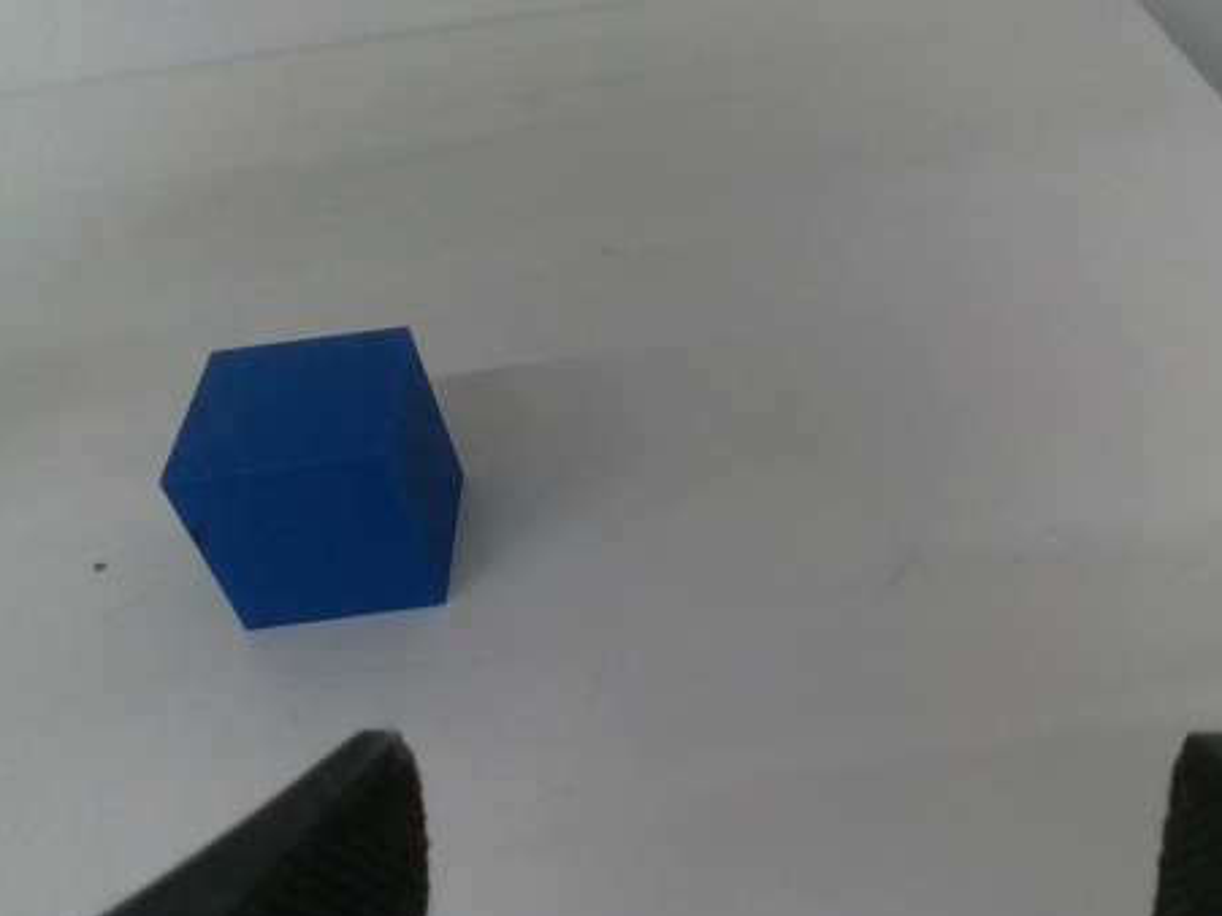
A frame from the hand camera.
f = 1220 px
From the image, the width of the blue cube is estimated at 0.07m.
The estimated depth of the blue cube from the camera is 0.27m.
